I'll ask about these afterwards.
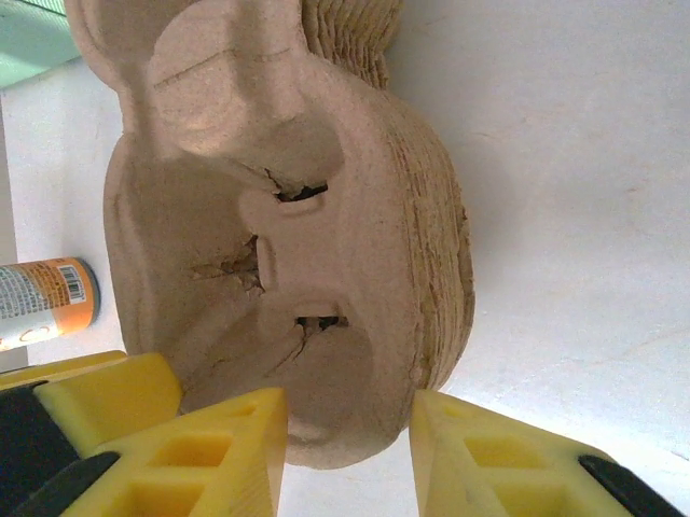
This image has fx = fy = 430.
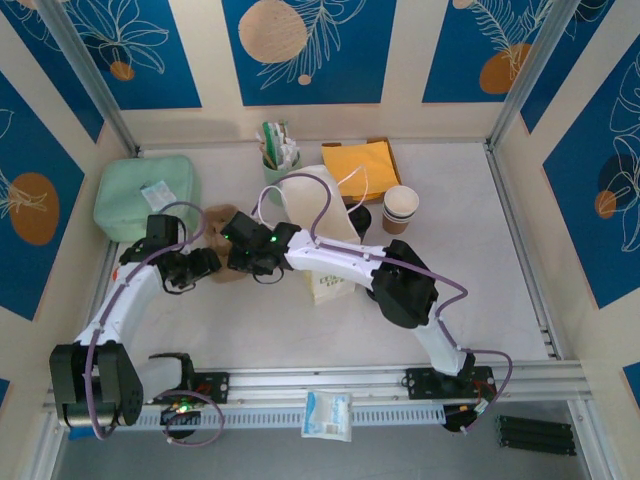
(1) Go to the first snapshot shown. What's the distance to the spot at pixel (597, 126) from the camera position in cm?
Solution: 14.0 cm
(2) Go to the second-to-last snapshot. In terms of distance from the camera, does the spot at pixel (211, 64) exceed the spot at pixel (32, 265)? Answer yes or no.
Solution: no
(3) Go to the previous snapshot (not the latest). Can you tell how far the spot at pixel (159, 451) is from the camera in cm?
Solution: 6.6 cm
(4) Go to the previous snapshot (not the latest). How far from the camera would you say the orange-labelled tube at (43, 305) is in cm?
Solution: 26.5 cm
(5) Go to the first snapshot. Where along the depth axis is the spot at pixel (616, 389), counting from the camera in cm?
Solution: 14.6 cm
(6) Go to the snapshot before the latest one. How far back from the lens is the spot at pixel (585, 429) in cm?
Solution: 15.3 cm
